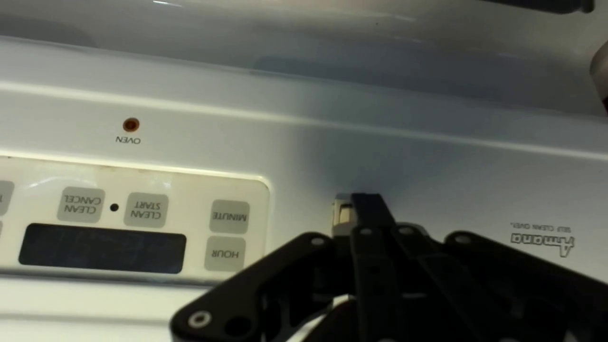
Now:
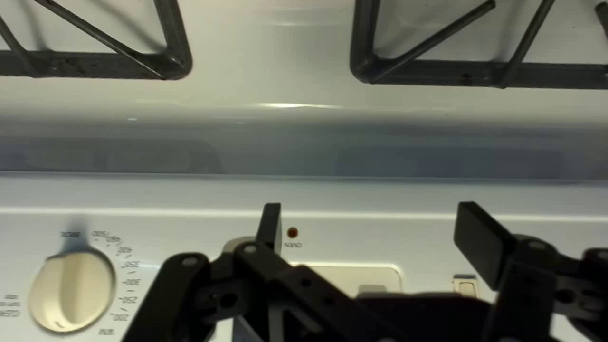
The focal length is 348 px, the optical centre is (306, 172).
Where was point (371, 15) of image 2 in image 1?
out of view
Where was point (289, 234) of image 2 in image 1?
[126, 127]
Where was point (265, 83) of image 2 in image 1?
out of view
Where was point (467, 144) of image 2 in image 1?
[398, 65]
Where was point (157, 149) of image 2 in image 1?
[8, 26]
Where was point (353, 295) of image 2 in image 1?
[205, 212]
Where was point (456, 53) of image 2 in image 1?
out of view
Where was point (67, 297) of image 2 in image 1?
out of view
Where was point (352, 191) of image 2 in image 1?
[225, 81]
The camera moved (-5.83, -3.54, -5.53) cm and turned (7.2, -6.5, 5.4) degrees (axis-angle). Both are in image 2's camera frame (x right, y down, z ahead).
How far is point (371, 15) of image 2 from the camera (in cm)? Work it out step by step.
Same point in image 1: out of view, so can't triangulate
Depth by eye ≈ 28.3 cm
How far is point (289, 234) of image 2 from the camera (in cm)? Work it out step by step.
Same point in image 1: (126, 127)
Lens distortion: small
Without the rotation = (126, 127) rotated by (-7.2, 6.5, -5.4) degrees = (173, 186)
Shift in x = 173 − 289 = -116 px
Pixels from centre = 173 − 306 = -133 px
Depth = (focal length × move right − pixels from centre × move ahead) ÷ shift = (348 × (-5.83) − (-133) × (-5.53)) ÷ (-116) = (-2028.84 − 735.49) ÷ (-116) = -2764.33 ÷ (-116) = 23.8 cm
